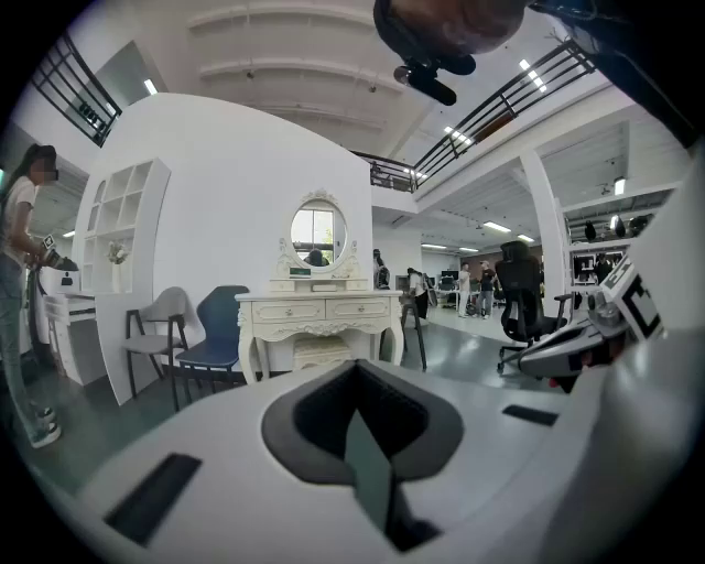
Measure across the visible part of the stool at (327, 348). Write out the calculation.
True span ≈ 32.7 cm
Edges: (294, 355), (346, 345)
Span in pixels = √((346 − 294)² + (355 − 345)²) = 53 px
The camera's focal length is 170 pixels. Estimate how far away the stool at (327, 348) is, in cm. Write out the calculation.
Distance = focal length × true span / span in pixels = 170 × 32.7 / 53 = 104.9 cm
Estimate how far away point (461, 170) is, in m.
2.126
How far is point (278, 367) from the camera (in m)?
1.207
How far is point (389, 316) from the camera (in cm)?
101.8
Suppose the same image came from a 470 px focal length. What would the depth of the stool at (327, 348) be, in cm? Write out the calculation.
Distance = focal length × true span / span in pixels = 470 × 32.7 / 53 = 290.0 cm
